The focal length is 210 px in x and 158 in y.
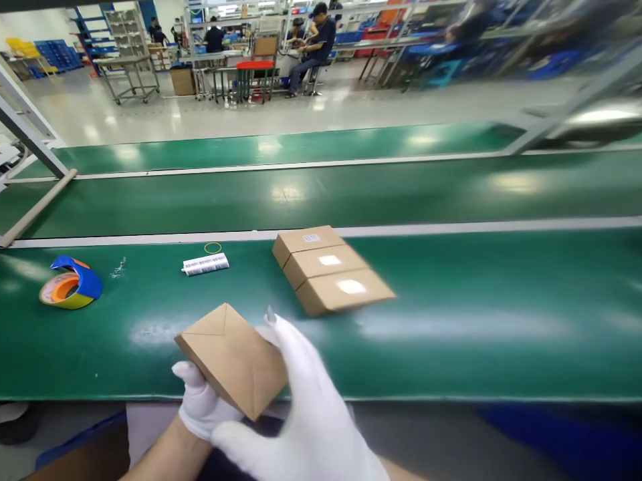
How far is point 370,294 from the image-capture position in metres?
0.399

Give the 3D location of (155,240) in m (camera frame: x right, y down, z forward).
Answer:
(-0.453, 0.001, 0.484)

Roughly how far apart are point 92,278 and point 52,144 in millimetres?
1327

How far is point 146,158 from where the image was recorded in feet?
14.218

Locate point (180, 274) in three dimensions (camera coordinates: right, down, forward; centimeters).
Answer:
(-30.3, 11.0, 40.8)

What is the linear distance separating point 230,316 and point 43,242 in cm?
68.6

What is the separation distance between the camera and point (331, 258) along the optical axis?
43.7 centimetres

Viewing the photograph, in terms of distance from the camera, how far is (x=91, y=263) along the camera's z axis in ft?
1.119

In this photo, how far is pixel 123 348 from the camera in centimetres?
26.8

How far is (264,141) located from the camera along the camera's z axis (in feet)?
16.142

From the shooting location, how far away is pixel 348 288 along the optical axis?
0.391 m

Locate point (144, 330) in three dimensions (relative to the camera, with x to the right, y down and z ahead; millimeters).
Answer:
(-310, 233, 304)

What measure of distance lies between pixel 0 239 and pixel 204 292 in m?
0.621

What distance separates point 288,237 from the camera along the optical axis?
452 mm

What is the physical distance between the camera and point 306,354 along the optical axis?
0.196 metres
